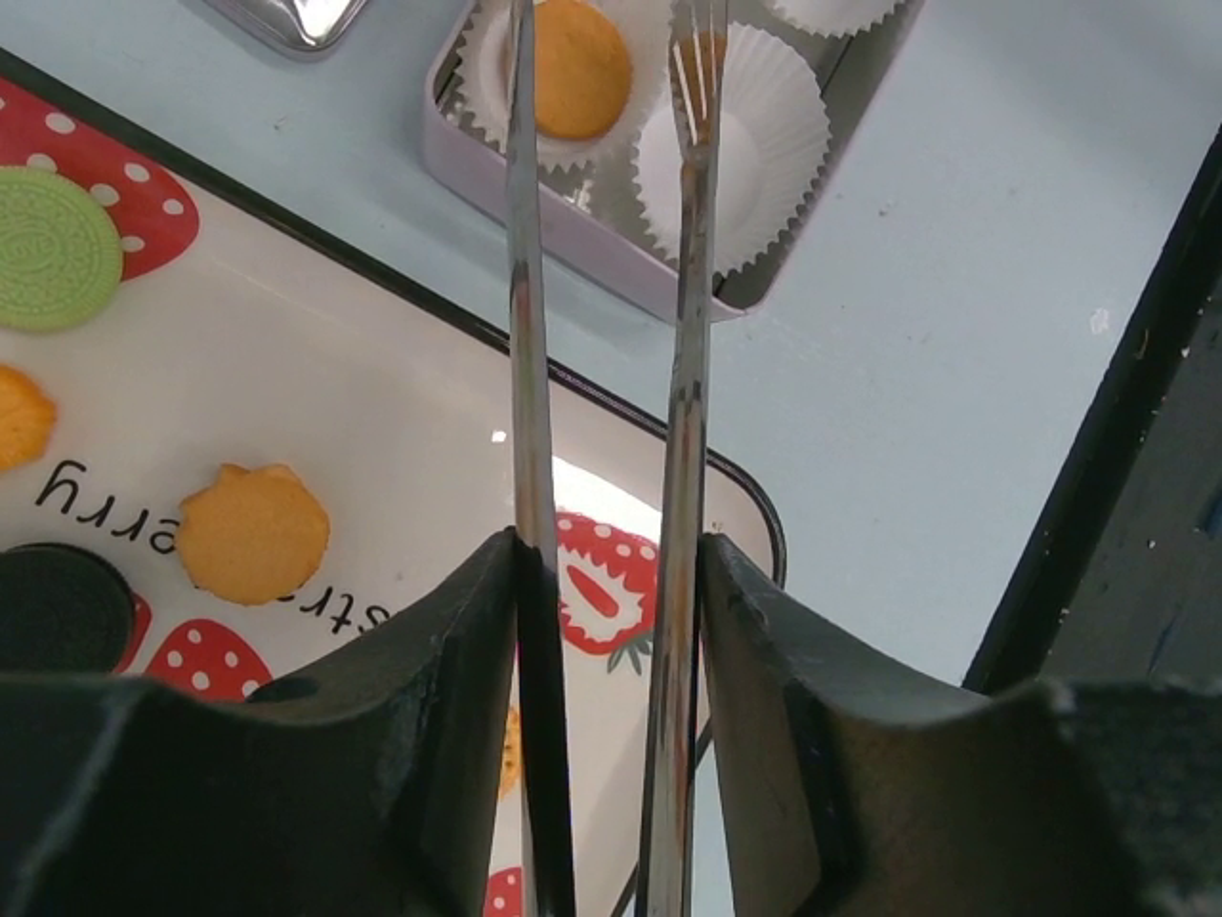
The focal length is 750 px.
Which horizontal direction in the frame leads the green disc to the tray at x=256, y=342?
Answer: Right
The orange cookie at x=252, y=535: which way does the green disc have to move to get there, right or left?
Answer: Right
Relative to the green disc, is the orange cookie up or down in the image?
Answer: Down
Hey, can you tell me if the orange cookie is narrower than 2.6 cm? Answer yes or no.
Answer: No
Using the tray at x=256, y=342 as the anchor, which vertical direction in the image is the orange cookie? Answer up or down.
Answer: Down
